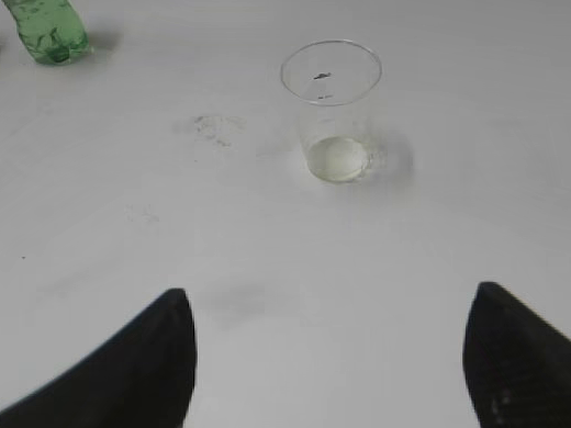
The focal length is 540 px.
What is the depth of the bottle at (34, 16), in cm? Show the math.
True span ≈ 5.2 cm
Edge pixels: (17, 25), (66, 0)
Apparent span = √((66 - 17)² + (25 - 0)²) = 55 px
Depth = focal length · true span / apparent span = 540 · 5.2 / 55 = 51.1 cm
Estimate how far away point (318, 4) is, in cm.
59.8
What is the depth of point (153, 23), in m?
0.594
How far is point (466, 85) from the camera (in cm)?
50.1
